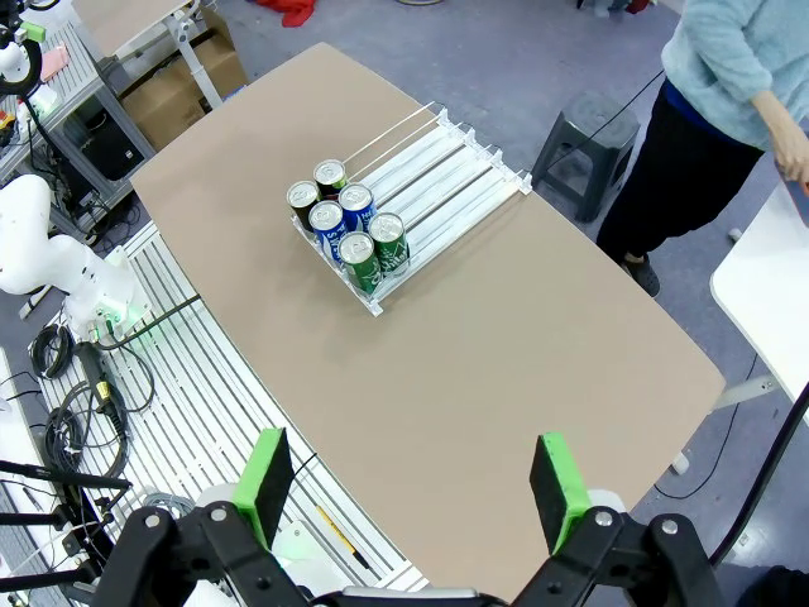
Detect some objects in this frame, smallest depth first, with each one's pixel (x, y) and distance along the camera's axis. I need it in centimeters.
- green soda can: [362, 266], 64.6 cm
- green soda can: [387, 230], 64.7 cm
- blue soda can: [326, 218], 66.0 cm
- blue soda can: [358, 205], 66.4 cm
- white can rack: [441, 182], 82.7 cm
- gray plastic stool: [609, 151], 140.6 cm
- cardboard box: [167, 100], 171.5 cm

